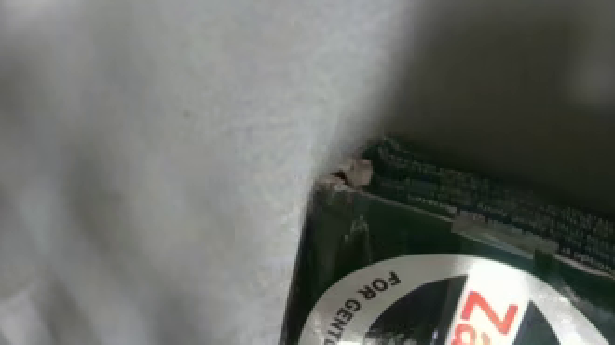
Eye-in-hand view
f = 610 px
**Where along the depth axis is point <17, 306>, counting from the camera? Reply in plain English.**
From the viewpoint of this photo, point <17, 306> is 16.5 centimetres away.

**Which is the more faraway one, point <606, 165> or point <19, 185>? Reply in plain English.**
Checking point <606, 165> against point <19, 185>, the farther from the camera turns out to be point <19, 185>.

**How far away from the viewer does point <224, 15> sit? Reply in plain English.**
The scene depth at point <224, 15> is 11.9 centimetres.

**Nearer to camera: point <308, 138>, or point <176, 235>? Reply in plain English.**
Of the two, point <308, 138> and point <176, 235>, the one nearest the camera is point <308, 138>.

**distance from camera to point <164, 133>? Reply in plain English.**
Point <164, 133> lies at roughly 13.2 centimetres from the camera.

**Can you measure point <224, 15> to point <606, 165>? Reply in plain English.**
The real-world distance between point <224, 15> and point <606, 165> is approximately 7.5 centimetres.

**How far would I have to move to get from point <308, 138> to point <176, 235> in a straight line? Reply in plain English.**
The Euclidean distance from point <308, 138> to point <176, 235> measures 4.0 centimetres.

